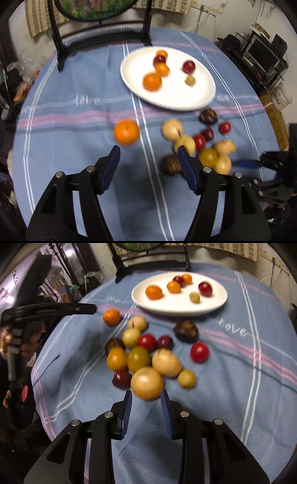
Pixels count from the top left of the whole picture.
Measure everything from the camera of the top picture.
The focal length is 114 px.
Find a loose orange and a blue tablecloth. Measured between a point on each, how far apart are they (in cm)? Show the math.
Loose orange: at (126, 132), depth ≈ 18.1 cm
Blue tablecloth: at (65, 148), depth ≈ 17.6 cm
Gap across the image ≈ 13.5 cm
Depth gap = 18.1 − 17.6 = 0.5 cm
Straight-line distance = √(gap across the image² + depth gap²) = √(13.5² + 0.5²) = 13.5 cm
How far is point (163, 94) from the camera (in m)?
0.261
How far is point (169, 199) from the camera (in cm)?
15.8
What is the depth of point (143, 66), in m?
0.302
